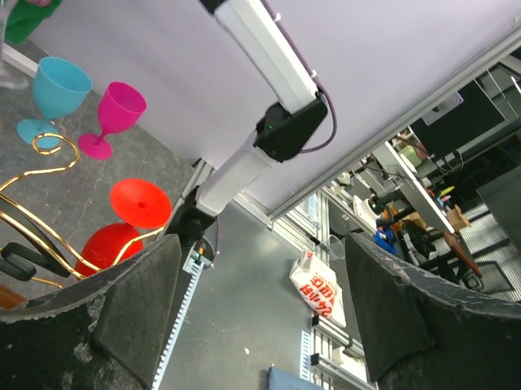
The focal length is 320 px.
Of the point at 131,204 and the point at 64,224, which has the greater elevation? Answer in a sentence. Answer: The point at 131,204 is higher.
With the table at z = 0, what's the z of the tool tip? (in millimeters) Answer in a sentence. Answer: I'd estimate 493 millimeters.
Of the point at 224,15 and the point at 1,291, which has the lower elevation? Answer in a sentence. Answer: The point at 1,291 is lower.
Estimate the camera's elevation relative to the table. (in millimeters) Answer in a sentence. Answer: It's 583 millimeters up.
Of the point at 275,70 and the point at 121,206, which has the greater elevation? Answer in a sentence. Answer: The point at 275,70 is higher.
